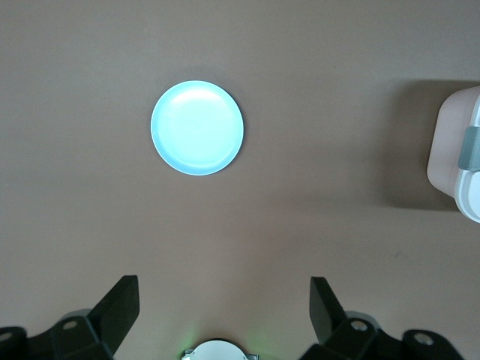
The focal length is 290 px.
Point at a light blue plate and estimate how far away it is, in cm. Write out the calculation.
Pixel: (197, 123)
Opposite edges: (197, 81), (197, 175)
Apparent size = 175 - 81 = 94 px
Physical size: about 18.4 cm
Depth = focal length * physical size / apparent size = 290 * 18.4 / 94 = 56.8 cm
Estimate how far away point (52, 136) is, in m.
0.613
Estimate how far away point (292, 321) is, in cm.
69.4
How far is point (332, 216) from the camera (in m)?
0.622
